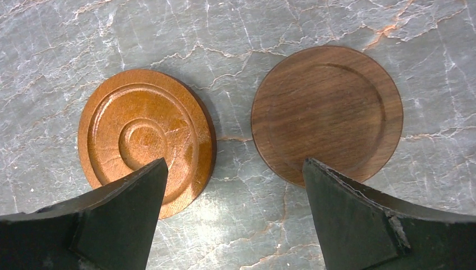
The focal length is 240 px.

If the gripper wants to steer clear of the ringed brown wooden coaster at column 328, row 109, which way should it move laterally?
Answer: left
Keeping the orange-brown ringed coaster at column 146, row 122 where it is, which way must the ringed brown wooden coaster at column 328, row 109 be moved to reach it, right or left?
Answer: left
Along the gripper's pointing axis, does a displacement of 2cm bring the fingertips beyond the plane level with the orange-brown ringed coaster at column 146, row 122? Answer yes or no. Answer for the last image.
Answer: no
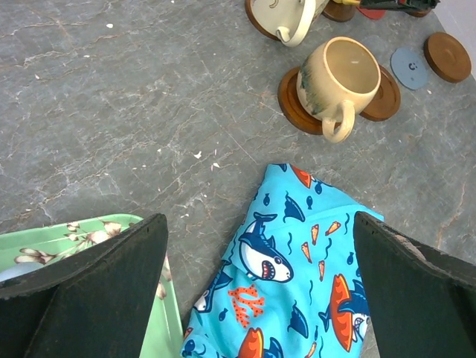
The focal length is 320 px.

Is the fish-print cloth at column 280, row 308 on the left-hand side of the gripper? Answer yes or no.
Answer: no
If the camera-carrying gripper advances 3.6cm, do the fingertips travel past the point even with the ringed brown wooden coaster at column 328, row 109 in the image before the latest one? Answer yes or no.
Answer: yes
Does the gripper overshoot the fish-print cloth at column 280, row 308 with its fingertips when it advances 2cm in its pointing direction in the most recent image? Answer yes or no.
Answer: no
